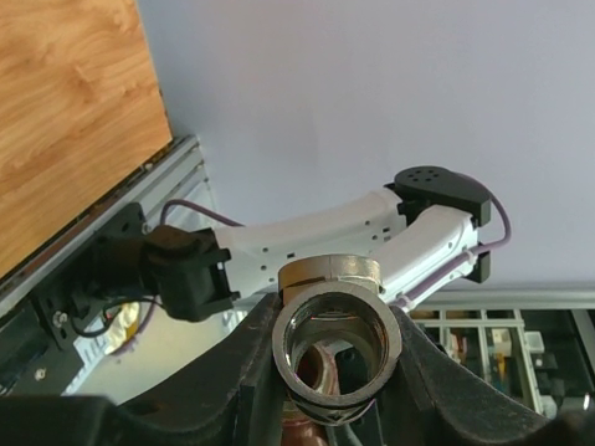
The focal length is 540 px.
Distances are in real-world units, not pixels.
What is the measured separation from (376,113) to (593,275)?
418 mm

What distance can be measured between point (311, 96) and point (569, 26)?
34.7cm

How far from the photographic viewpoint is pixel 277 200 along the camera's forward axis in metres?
0.856

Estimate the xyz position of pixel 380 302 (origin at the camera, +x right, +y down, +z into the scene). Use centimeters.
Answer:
(1.9, 1.8, 11.9)

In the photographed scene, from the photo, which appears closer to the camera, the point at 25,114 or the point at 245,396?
the point at 245,396

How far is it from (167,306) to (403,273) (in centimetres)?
23.7

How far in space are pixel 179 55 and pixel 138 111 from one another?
0.143m

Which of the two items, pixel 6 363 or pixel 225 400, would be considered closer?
pixel 225 400

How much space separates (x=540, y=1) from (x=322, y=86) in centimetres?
29.9

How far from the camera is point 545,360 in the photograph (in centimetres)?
455.4

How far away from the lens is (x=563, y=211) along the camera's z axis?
2.485 feet

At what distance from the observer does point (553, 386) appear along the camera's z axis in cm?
444.0

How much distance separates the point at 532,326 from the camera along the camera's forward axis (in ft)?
15.844

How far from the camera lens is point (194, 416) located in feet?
0.220

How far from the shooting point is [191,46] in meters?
0.771

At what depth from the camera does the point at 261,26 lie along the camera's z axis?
0.738 m

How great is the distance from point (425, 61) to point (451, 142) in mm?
119

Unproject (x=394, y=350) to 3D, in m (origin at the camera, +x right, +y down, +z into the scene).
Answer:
(0.019, 0.025, 0.101)

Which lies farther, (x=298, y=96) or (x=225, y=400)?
(x=298, y=96)

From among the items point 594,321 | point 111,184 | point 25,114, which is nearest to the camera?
point 25,114

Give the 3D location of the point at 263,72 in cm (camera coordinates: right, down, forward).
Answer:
(-4.6, -21.1, 76.7)

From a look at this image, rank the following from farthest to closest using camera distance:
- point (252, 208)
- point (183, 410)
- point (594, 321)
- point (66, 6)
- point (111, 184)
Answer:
point (594, 321)
point (252, 208)
point (111, 184)
point (66, 6)
point (183, 410)

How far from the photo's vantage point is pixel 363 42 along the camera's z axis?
71.8 centimetres
